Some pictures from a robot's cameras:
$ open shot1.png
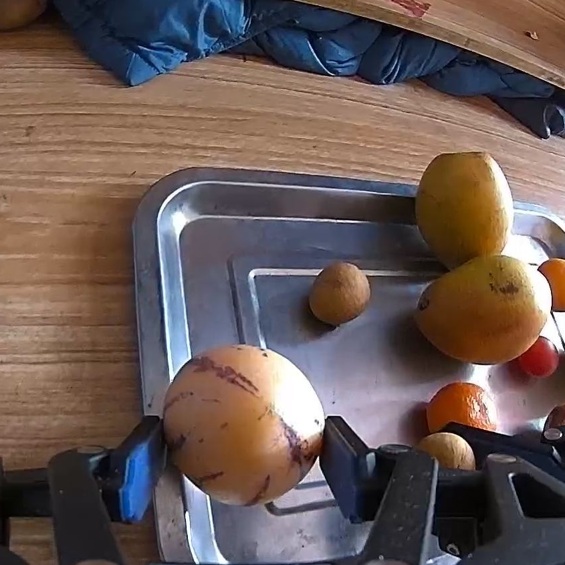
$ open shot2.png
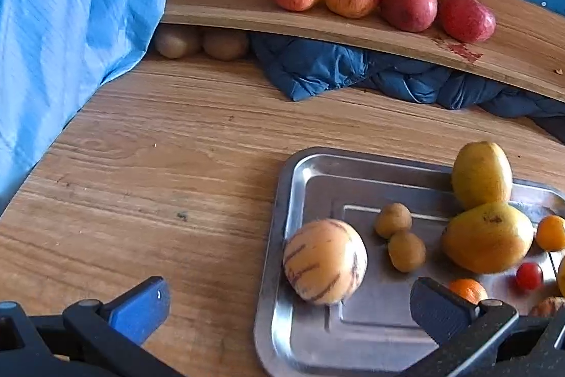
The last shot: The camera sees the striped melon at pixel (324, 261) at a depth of 213 millimetres.
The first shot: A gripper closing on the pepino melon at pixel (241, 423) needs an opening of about 46 millimetres.
